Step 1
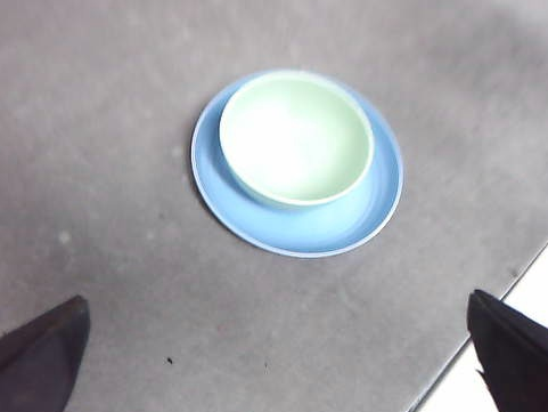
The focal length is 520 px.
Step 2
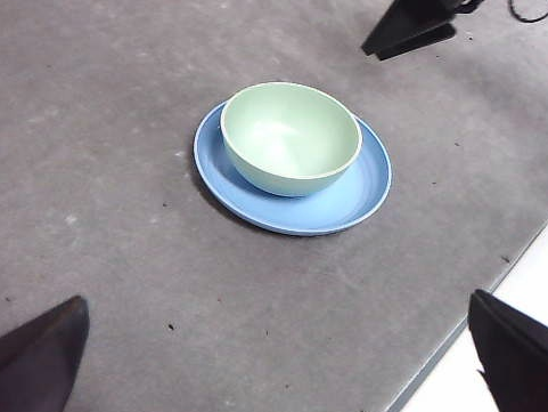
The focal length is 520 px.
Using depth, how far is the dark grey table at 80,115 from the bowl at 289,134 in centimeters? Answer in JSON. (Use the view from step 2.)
{"value_cm": 21.9}
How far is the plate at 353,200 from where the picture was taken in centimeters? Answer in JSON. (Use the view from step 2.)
{"value_cm": 51.0}
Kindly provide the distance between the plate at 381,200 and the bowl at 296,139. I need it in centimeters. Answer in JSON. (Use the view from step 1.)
{"value_cm": 10.4}
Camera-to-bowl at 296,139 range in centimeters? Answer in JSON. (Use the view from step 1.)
{"value_cm": 51.6}
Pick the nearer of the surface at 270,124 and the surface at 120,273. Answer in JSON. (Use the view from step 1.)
{"value": "surface at 120,273"}
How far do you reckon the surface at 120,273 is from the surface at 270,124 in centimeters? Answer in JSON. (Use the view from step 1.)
{"value_cm": 20.3}
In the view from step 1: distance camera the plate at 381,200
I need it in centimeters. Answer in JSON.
{"value_cm": 48.6}
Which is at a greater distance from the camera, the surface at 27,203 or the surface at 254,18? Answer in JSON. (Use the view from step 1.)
{"value": "surface at 254,18"}
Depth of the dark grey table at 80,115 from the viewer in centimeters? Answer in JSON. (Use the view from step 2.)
{"value_cm": 53.6}
